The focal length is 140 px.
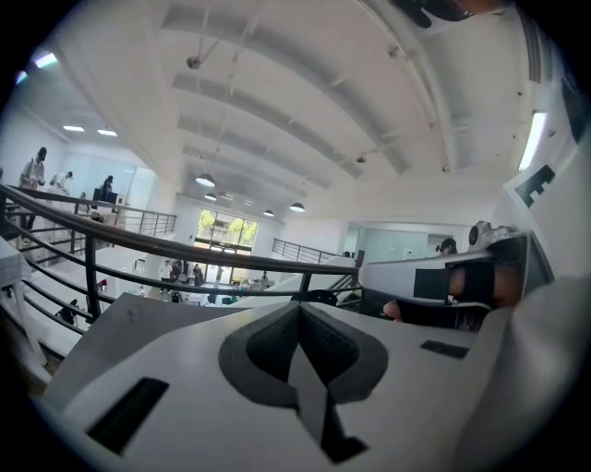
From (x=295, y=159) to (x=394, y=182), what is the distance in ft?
10.579

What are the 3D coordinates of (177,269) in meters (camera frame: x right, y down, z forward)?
(-4.981, 1.471, 4.685)

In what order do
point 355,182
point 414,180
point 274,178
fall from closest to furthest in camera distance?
point 414,180 → point 355,182 → point 274,178

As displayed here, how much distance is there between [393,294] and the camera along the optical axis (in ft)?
0.278

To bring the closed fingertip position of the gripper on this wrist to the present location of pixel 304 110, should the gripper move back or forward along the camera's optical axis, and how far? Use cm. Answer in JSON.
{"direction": "forward", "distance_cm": 225.7}

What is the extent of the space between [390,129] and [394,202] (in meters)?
2.027

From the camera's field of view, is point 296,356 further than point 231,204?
No

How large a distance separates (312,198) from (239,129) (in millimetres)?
3866

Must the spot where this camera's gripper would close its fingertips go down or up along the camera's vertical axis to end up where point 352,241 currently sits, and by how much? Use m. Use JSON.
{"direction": "down", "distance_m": 0.259}

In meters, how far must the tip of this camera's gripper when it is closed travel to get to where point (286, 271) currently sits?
0.871

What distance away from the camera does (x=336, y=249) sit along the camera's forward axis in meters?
4.894

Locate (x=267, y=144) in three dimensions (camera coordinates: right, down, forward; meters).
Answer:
(-0.912, -2.732, 3.747)

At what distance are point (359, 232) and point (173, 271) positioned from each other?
25.824 ft

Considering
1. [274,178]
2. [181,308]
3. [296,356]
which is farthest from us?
[274,178]

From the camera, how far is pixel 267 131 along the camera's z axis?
3.183m

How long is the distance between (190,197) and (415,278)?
7.254 m

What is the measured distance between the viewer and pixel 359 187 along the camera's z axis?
445.9cm

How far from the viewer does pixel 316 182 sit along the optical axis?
5233 millimetres

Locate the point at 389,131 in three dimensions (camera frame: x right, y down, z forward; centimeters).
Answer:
(194.0, -219.2, 224.4)

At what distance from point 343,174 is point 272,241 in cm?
443.6

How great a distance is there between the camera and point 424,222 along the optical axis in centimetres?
286.6

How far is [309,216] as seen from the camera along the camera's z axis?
5986 millimetres

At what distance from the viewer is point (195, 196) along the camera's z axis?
5.313m

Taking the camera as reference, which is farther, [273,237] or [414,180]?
[273,237]

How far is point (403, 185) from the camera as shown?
3.368m

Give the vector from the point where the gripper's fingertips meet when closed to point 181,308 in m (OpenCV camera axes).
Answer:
(-0.547, 0.291, 0.384)

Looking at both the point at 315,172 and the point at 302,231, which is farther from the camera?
the point at 302,231
